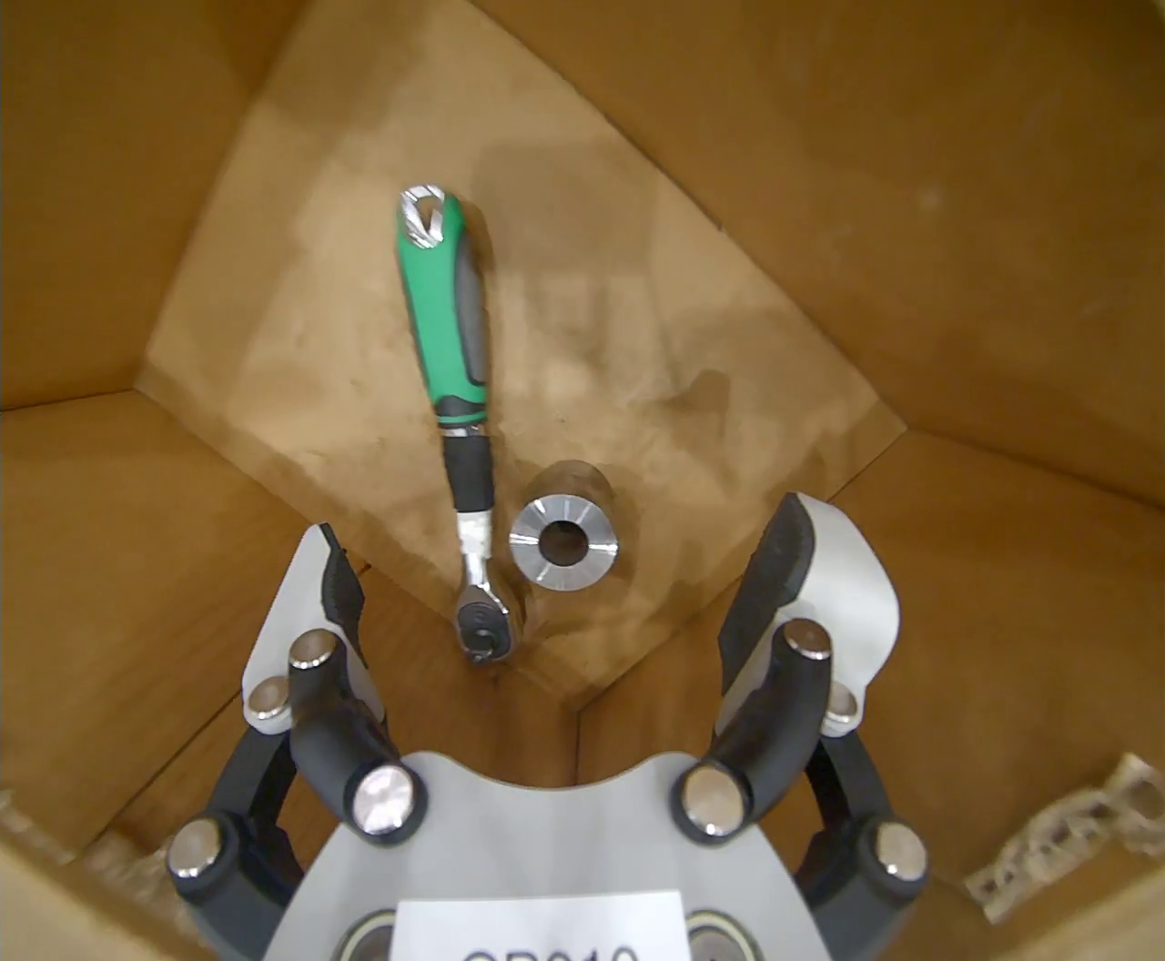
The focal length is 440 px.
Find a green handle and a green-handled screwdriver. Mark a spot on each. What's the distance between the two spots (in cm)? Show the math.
Green handle: pixel (442, 288), depth ≈ 15.8 cm
Green-handled screwdriver: pixel (434, 251), depth ≈ 15.5 cm
Difference in the image plane ≈ 1.2 cm
Depth difference = 15.8 - 15.5 = 0.3 cm
Total distance = √(difference in the image plane² + depth difference²) = √(1.2² + 0.3²) = 1.2 cm
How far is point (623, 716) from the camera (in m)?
0.213
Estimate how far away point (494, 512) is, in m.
0.210
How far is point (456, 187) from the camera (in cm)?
17.0
